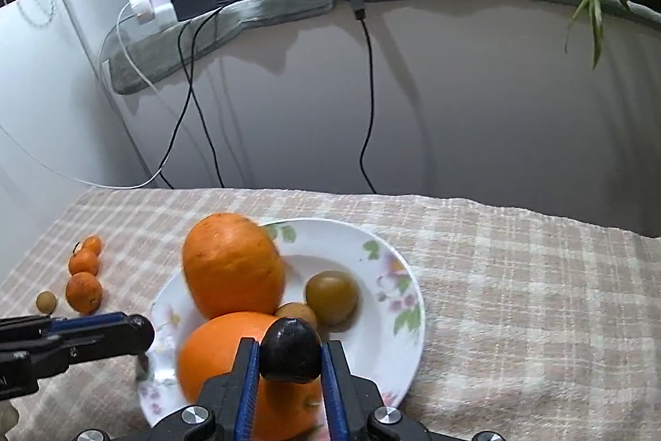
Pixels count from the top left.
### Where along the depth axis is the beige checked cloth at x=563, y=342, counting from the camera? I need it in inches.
6.2

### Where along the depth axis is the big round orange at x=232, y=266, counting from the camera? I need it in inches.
7.0

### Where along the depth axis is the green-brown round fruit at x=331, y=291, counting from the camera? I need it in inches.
7.9

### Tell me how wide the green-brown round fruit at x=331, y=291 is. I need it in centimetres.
3.0

